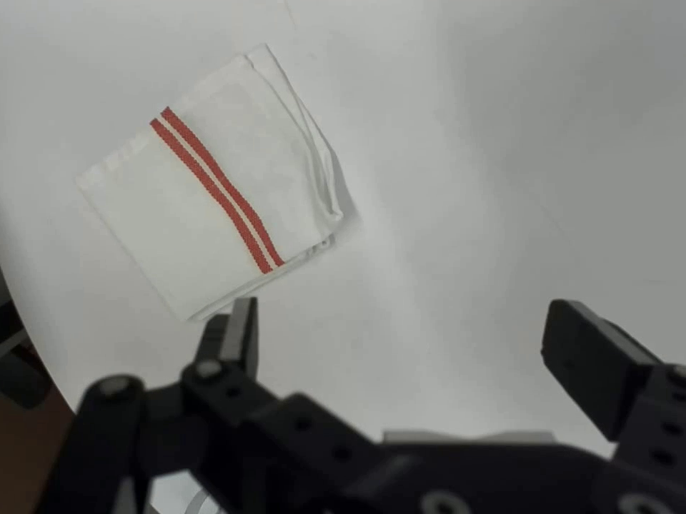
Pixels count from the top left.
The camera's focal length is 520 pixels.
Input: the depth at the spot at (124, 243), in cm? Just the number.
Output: 40.6
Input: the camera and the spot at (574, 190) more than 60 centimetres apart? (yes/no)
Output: No.
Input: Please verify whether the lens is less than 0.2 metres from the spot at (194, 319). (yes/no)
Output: No.
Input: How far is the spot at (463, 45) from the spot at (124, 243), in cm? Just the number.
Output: 28.4
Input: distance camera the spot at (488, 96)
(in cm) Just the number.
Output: 31.8
